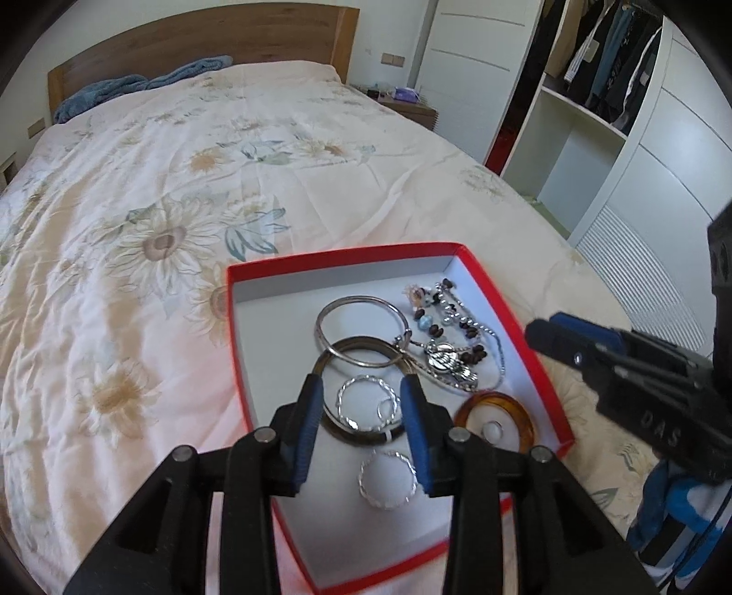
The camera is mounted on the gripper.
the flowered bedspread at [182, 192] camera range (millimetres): 276
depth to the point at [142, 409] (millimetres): 140
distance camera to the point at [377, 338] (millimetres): 198
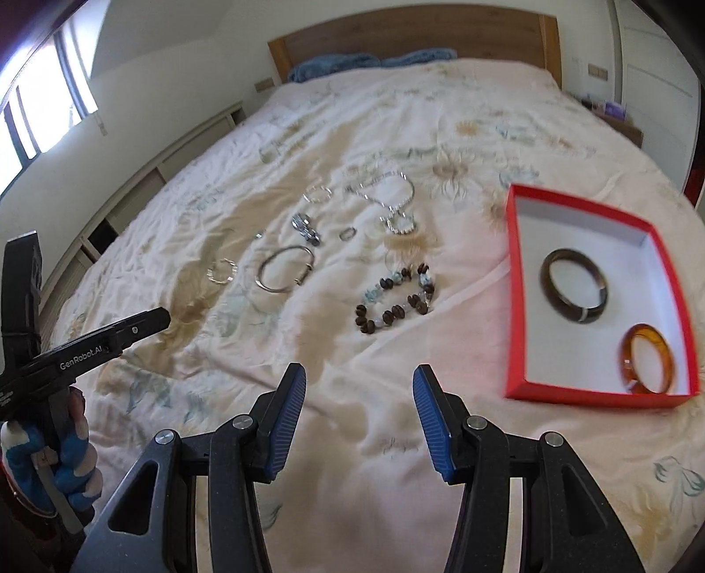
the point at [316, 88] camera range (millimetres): 1070
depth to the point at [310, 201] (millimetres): 372
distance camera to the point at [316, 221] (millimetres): 341
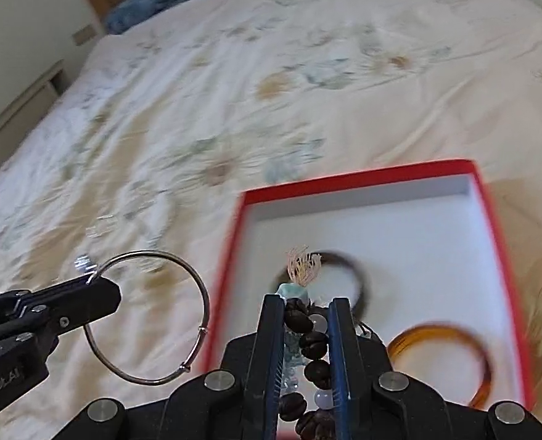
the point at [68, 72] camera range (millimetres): 2068
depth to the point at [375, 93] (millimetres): 446
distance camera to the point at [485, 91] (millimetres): 359
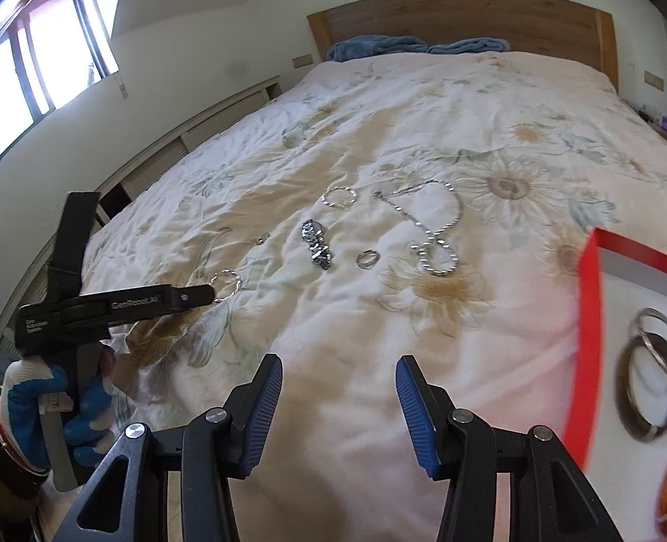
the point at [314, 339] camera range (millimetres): 201
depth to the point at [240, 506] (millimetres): 120
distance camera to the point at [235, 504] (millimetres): 122
